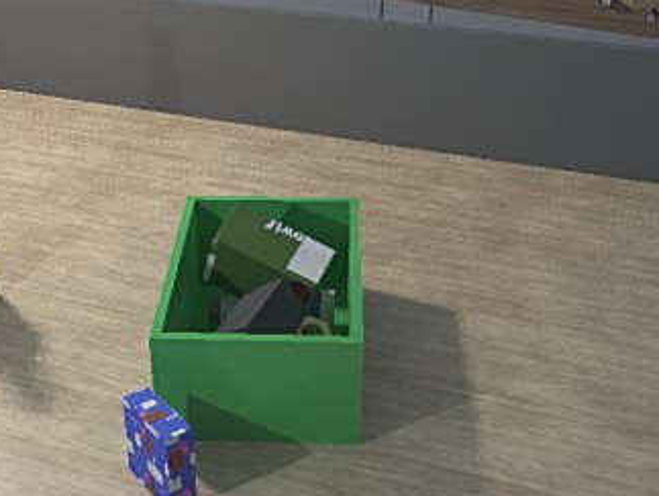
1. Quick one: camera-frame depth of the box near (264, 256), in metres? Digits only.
1.18
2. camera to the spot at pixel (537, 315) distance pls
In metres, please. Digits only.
1.31
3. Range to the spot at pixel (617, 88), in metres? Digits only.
1.57
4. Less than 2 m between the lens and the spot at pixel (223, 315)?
Yes.
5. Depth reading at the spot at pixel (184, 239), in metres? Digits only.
1.21
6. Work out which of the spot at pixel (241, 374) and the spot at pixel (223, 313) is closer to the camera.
spot at pixel (241, 374)
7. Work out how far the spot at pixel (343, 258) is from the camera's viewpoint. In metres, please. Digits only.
1.33
